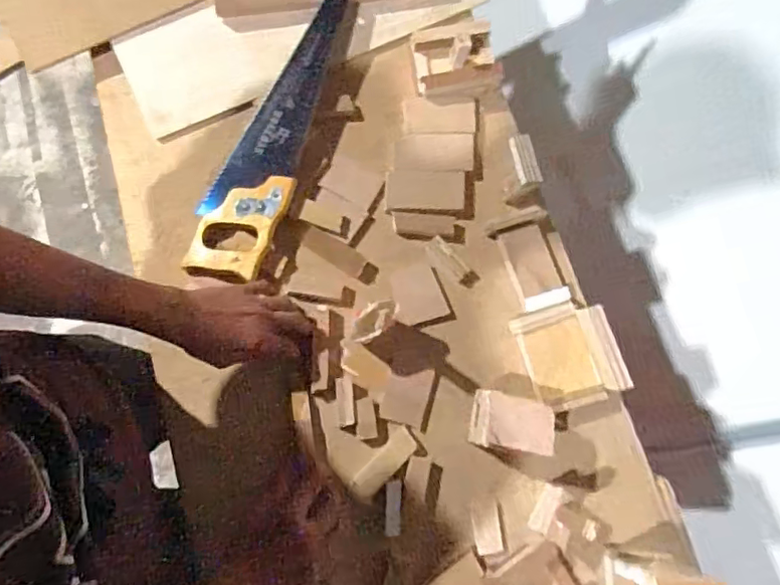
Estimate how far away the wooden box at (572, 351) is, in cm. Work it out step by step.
Edge pixels: (554, 307), (589, 403)
Physical size ≈ 11.7 cm
Apparent size = √((589 − 554)² + (403 − 307)²) = 102 px
Focal length ≈ 580 px
Depth = focal length × physical size ÷ apparent size = 580 × 11.7 ÷ 102 = 66.5 cm
